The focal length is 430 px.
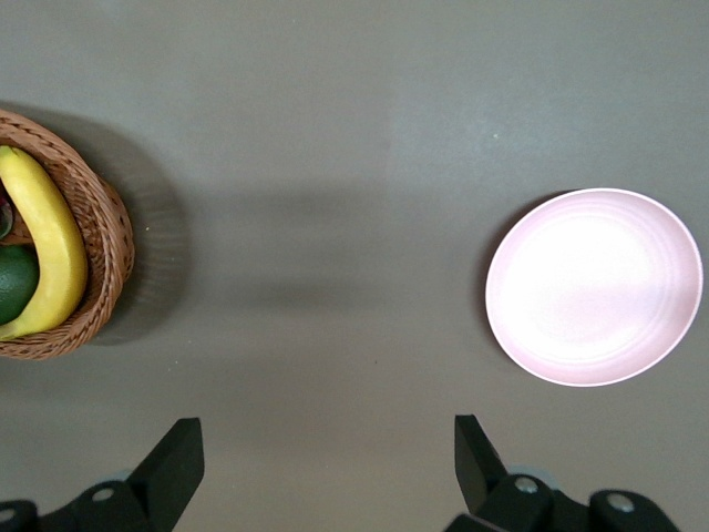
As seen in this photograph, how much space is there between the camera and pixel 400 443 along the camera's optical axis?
49.2 centimetres

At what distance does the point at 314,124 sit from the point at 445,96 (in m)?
0.13

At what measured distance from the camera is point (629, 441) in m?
0.46

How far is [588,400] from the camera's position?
45.9 centimetres

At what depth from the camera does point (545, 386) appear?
1.510 ft

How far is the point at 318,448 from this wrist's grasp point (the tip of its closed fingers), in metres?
0.38

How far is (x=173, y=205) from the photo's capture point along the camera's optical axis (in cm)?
45.8

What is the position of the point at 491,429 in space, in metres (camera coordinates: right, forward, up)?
(0.150, 0.477, -0.181)

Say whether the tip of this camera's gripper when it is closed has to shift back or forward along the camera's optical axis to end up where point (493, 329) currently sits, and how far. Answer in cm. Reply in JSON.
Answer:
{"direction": "forward", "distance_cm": 26.6}

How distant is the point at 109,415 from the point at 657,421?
632 mm

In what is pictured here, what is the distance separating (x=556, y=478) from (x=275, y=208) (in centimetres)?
43.4

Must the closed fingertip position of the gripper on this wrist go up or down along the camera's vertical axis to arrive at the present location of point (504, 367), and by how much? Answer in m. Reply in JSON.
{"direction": "down", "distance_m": 0.047}

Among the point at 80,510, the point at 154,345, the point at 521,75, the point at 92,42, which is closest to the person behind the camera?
the point at 80,510

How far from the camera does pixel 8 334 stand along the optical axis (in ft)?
1.44

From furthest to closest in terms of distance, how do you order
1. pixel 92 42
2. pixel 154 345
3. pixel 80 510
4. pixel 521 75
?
pixel 154 345 > pixel 92 42 > pixel 521 75 > pixel 80 510

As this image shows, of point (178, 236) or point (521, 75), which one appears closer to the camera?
point (521, 75)

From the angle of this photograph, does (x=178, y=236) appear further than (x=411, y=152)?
Yes

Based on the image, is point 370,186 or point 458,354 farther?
point 458,354

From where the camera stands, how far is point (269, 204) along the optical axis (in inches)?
17.59

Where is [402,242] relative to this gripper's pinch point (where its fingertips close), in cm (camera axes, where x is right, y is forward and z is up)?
(5.7, 27.8, 8.6)

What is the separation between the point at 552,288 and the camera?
42.8 cm

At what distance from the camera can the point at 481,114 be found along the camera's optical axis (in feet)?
1.34

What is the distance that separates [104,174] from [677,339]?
23.88 inches

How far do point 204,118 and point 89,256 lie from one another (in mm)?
199

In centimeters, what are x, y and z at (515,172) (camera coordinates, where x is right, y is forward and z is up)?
(15.4, 41.6, 9.3)

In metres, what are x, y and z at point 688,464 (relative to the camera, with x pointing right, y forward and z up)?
(0.361, 0.463, -0.215)

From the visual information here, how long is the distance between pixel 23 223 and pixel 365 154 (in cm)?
38.2
